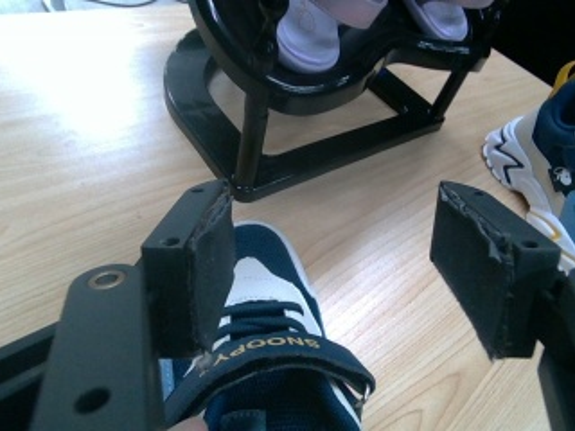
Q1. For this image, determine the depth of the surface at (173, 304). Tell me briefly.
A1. 3.1 in.

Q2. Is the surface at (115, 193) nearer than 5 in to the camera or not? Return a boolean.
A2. False

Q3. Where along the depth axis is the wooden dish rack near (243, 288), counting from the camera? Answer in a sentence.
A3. I don't see any wooden dish rack in this image.

